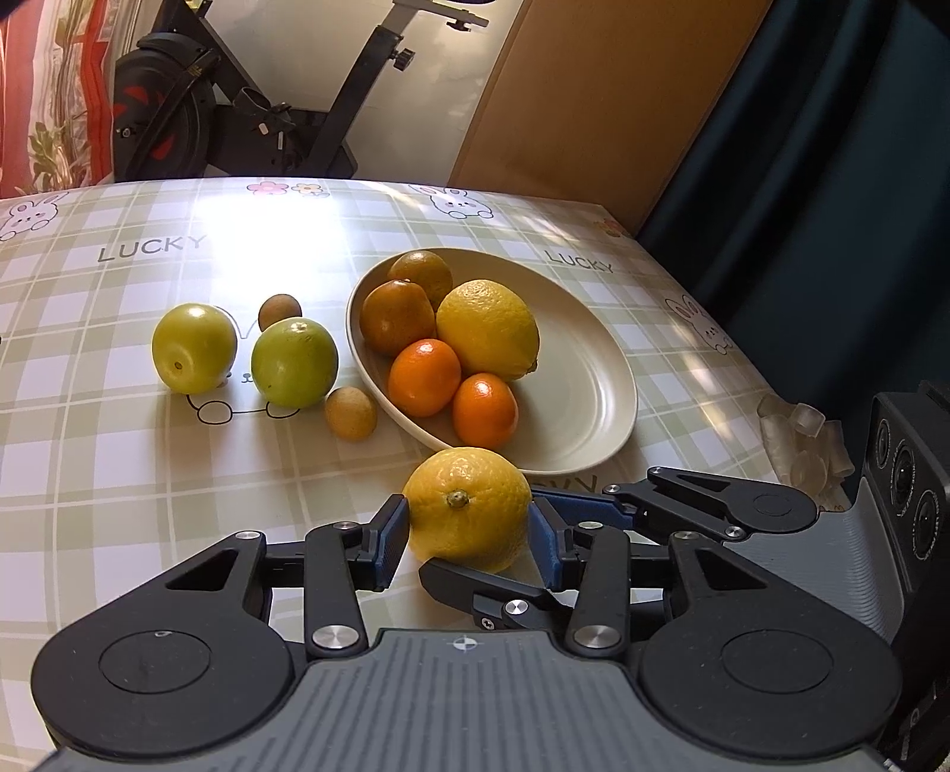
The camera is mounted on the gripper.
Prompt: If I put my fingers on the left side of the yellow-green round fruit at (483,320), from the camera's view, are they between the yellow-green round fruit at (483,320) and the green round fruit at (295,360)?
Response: Yes.

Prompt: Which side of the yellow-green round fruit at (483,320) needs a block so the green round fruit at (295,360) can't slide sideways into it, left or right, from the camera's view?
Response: Left.

